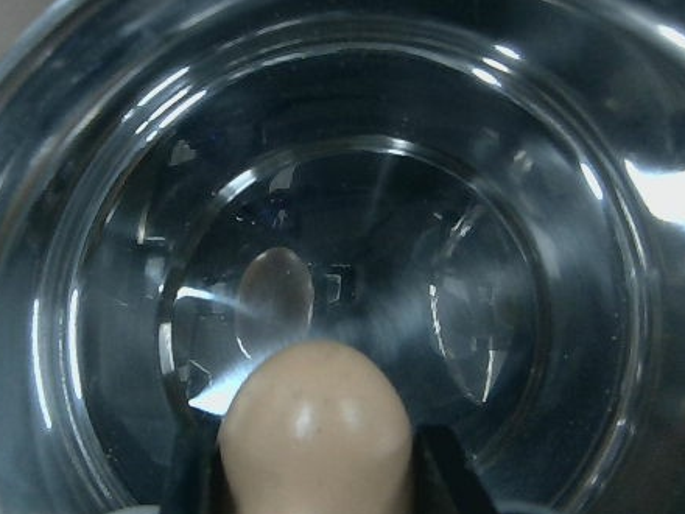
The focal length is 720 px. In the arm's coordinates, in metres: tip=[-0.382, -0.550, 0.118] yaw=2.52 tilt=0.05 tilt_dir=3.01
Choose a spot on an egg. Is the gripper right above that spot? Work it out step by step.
Egg: at (316, 429)
Spot straight below the gripper: (312, 472)
Gap right in the picture ≈ -0.002 m
Gap up in the picture ≈ 0.020 m
Picture right, in the arm's axes = (cos(yaw), sin(yaw)) = (cos(2.52), sin(2.52)) = (-0.813, 0.582)
Picture up, in the arm's axes = (-sin(yaw), cos(yaw)) = (-0.582, -0.813)
Move = gap right × picture right + gap up × picture up = -0.002 × (-0.813, 0.582) + 0.020 × (-0.582, -0.813) = (-0.010, -0.017) m
New position = tip + move = (-0.382, -0.550) + (-0.010, -0.017) = (-0.392, -0.567) m
Length of the move = √((-0.010)² + (-0.017)²) = 0.01972 m
Lined up (within 0.02 m)? 0.01972 < 0.02, so yes
